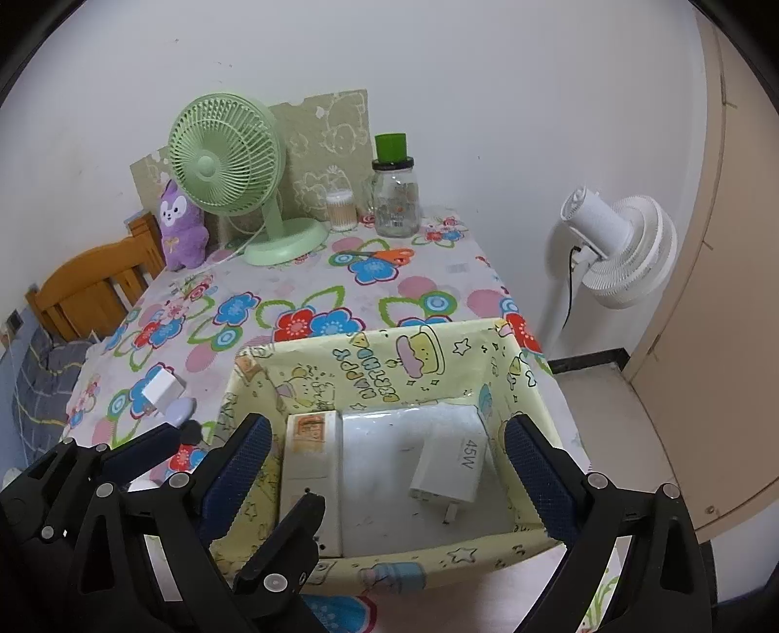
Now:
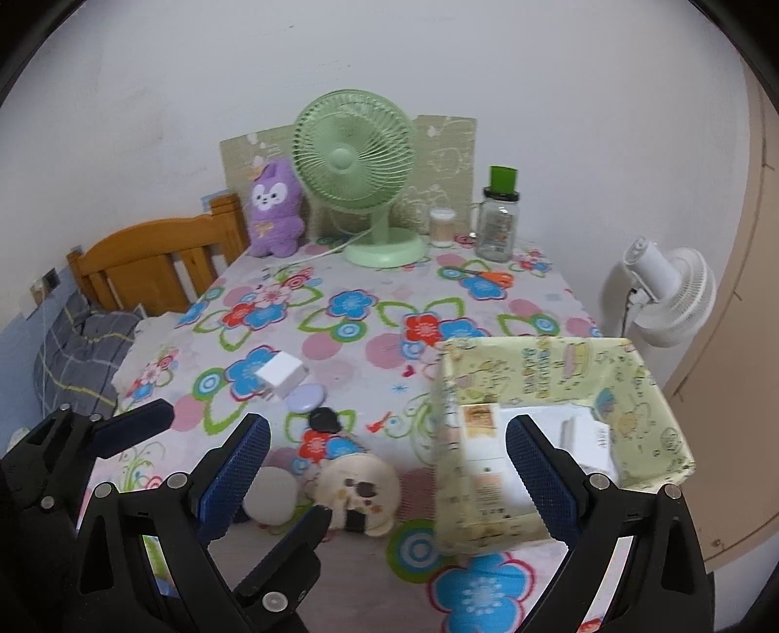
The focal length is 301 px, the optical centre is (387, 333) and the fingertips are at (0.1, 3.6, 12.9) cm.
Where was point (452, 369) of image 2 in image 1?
[233, 384]
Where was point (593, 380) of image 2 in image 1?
[461, 375]
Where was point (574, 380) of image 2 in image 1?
[429, 378]
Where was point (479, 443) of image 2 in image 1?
[302, 459]
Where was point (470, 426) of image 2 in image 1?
[297, 439]
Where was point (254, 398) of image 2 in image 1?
[144, 416]
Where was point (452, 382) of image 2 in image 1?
[228, 400]
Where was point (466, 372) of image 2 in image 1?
[281, 381]
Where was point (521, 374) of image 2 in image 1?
[345, 378]
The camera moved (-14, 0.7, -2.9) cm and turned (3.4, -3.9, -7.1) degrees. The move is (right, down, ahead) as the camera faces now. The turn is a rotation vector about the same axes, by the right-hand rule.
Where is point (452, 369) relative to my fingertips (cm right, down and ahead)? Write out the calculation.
Match in image 1: (233, 384)
Lens distortion: too large to triangulate
Estimated depth ≈ 21.2 cm
Right of the camera = (x - centre x) × depth / focal length = (452 - 387) × 21.2 / 301 = 4.6 cm
Down from the camera = (y - centre y) × depth / focal length = (369 - 333) × 21.2 / 301 = 2.5 cm
From the fingertips = (right, down, depth) - fingertips = (4.6, 2.5, 21.2) - (0.1, 3.6, 12.9) = (4.5, -1.1, 8.3) cm
Is that point where the fingertips would close? no
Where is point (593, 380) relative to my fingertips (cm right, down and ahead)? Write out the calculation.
Match in image 1: (461, 375)
Lens distortion: too large to triangulate
Estimated depth ≈ 25.0 cm
Right of the camera ≈ 20.9 cm
Down from the camera ≈ 4.8 cm
From the fingertips = (right, down, depth) - fingertips = (20.9, 4.8, 25.0) - (0.1, 3.6, 12.9) = (20.8, 1.2, 12.1) cm
Is that point where the fingertips would close? no
